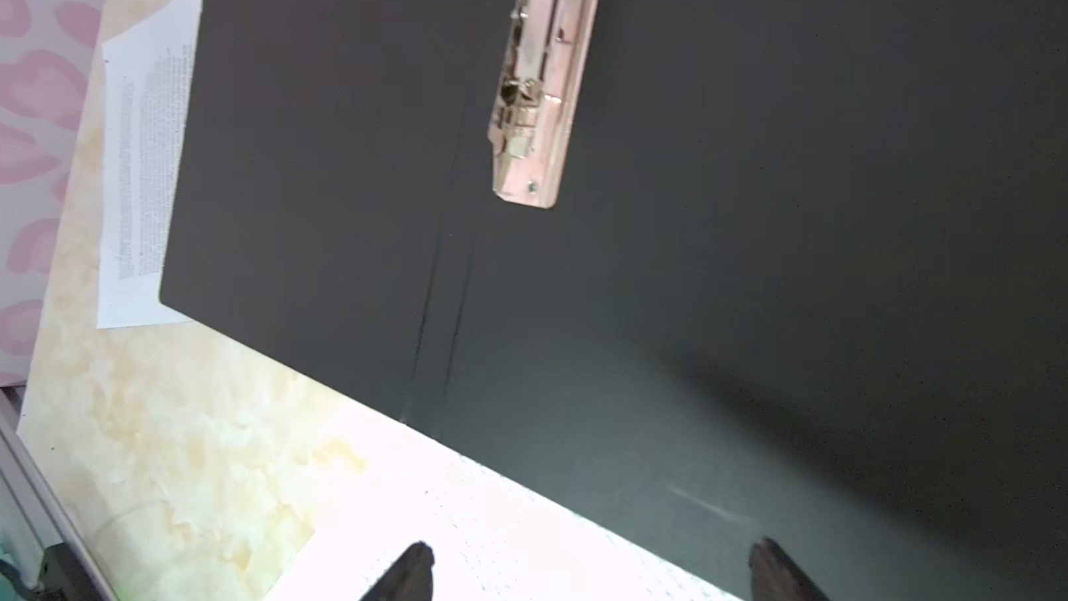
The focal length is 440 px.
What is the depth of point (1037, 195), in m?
0.116
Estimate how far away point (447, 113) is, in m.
0.200
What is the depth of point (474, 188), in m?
0.192
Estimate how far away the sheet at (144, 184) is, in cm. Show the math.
Physical size ≈ 21.0 cm
Edge pixels: (138, 325), (152, 15)
Size in the image = √((152 − 138)² + (325 − 15)²) = 310 px
Distance = focal length × physical size ÷ size in the image = 440 × 21.0 ÷ 310 = 29.8 cm
